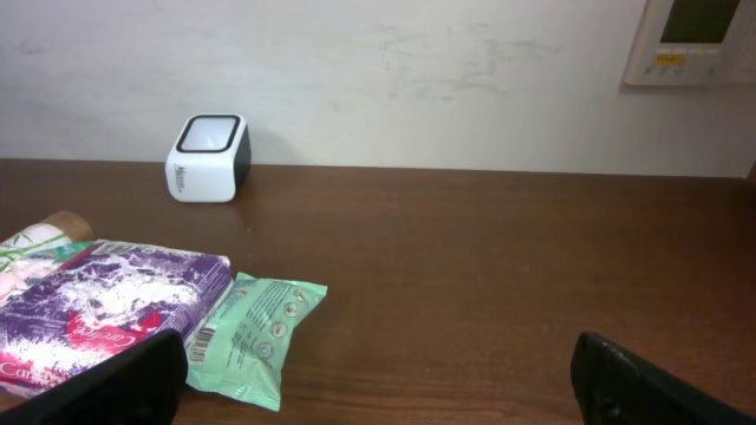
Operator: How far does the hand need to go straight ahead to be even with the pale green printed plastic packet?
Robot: 0.122 meters
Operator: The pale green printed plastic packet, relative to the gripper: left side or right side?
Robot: left
